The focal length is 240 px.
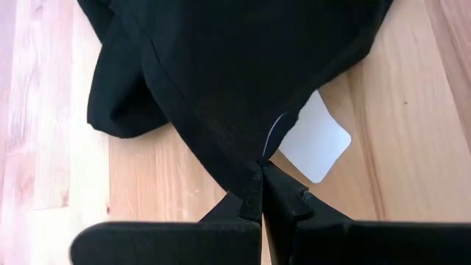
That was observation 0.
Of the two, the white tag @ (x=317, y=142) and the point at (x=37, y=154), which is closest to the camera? the white tag @ (x=317, y=142)
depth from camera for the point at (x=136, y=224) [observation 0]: about 3.7 cm
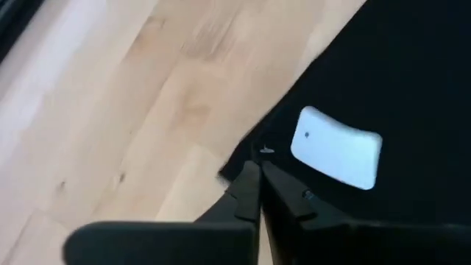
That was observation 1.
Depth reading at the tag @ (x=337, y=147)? about 17.6 cm
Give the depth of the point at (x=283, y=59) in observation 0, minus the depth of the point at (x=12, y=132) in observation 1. -5.6 cm
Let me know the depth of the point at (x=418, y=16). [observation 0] about 14.5 cm
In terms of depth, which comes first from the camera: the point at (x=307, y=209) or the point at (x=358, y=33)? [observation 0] the point at (x=307, y=209)
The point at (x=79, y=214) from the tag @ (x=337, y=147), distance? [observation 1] about 21.2 cm
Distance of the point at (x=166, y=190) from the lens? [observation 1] about 19.0 cm
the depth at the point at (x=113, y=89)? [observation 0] about 19.5 cm
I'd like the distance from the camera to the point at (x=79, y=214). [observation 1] about 19.4 cm
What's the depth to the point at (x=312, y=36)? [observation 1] about 20.4 cm
